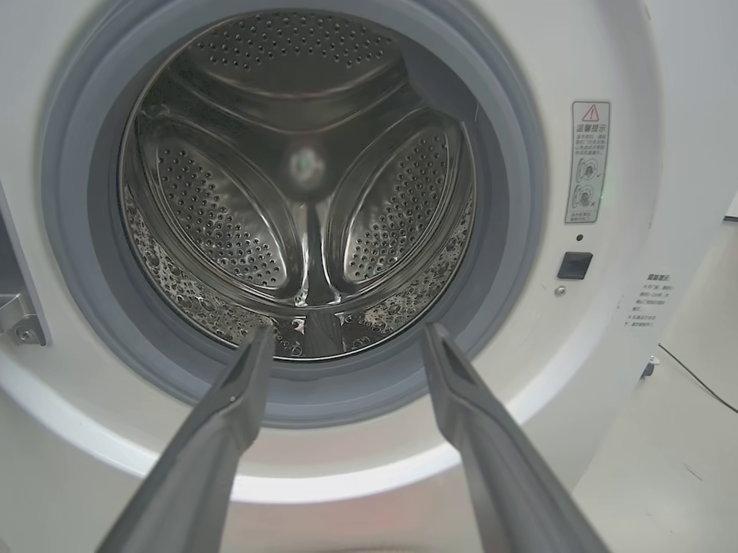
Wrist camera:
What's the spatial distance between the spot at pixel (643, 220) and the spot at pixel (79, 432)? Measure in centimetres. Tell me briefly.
The spot at pixel (643, 220) and the spot at pixel (79, 432) are 42.9 cm apart.
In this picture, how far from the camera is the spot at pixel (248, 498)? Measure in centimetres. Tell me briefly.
In this image, the depth of the spot at pixel (248, 498) is roughly 31.4 cm.
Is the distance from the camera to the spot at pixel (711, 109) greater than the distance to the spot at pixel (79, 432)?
no
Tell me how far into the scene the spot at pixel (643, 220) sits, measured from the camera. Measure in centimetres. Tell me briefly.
The z-distance from the camera to the spot at pixel (643, 220) is 25.3 cm.
